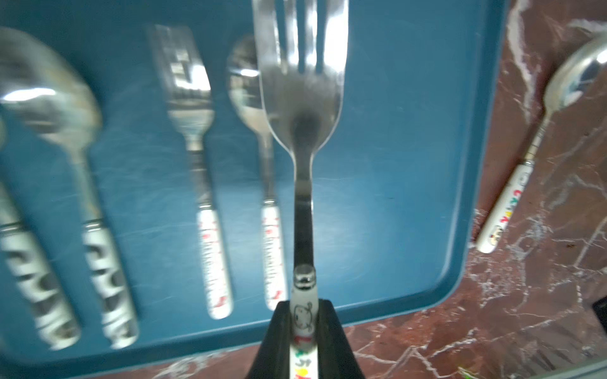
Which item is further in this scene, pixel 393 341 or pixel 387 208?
pixel 393 341

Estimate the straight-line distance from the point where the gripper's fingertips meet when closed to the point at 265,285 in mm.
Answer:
88

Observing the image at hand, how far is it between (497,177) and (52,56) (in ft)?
1.056

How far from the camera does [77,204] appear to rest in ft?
0.443

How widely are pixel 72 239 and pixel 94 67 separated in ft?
0.339

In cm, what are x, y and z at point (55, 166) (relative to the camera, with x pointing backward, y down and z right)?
(-12.8, -1.3, -15.0)

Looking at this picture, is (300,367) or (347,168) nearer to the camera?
(300,367)

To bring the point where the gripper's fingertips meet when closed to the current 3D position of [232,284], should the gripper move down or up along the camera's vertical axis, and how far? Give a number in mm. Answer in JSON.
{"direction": "down", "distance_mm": 20}

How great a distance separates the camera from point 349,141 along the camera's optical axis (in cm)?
15.6

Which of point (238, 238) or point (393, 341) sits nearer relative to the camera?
point (238, 238)

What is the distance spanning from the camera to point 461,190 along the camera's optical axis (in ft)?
0.607

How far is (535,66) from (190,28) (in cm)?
26.5

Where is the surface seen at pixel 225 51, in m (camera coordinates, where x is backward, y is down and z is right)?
(-0.130, -0.079, -0.048)

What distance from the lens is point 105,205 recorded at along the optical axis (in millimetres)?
138

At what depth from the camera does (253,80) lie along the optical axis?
0.409ft

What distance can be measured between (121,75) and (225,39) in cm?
6.4

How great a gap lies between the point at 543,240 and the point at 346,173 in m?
0.241

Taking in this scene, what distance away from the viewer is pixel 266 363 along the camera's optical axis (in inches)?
2.40

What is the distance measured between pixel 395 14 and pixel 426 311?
25.2 centimetres

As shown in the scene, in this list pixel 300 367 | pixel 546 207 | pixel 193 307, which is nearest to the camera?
pixel 300 367

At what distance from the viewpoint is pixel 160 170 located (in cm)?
13.8

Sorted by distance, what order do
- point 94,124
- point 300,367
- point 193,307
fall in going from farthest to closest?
1. point 193,307
2. point 94,124
3. point 300,367

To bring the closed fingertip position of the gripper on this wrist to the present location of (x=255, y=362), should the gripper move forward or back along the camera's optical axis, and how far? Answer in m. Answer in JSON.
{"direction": "back", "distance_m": 0.033}

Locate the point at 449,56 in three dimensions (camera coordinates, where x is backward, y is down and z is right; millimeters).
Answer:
(-157, -92, 108)

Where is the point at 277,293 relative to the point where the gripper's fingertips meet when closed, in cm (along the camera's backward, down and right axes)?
(-6.8, 2.6, -2.0)

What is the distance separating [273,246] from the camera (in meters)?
0.154

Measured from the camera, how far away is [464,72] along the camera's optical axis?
16.2cm
